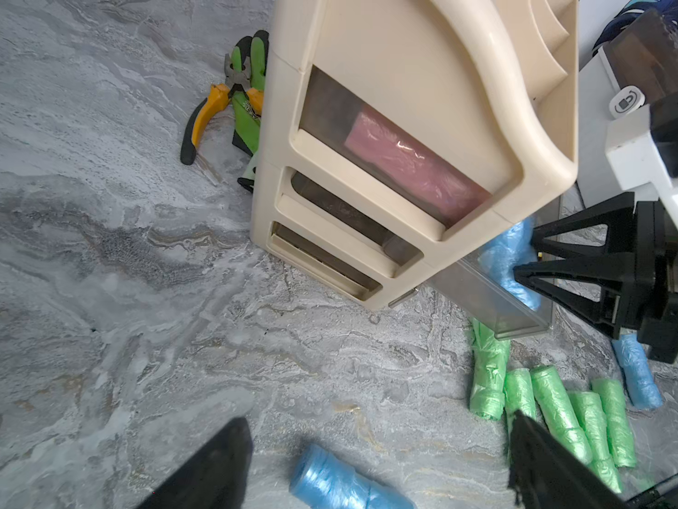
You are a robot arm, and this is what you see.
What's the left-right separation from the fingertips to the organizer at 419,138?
2 cm to the right
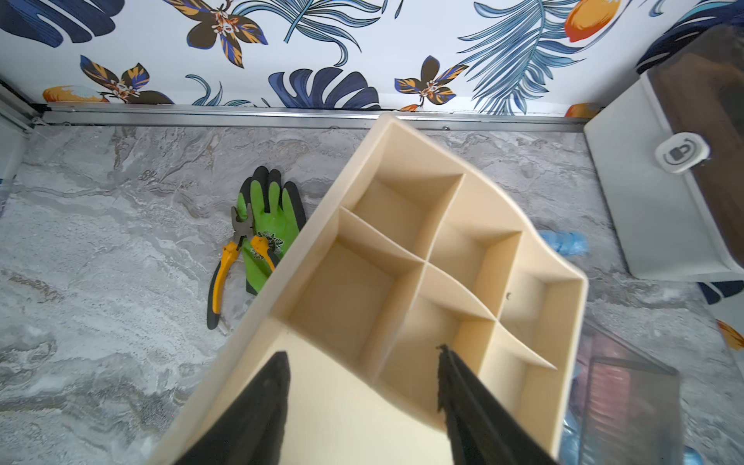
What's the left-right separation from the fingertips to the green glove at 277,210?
13 cm to the left
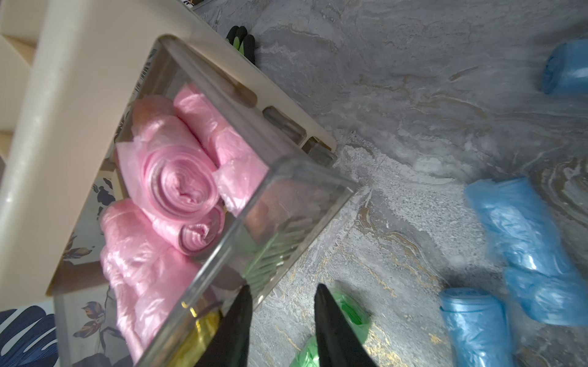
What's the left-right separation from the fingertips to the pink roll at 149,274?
8 cm to the left
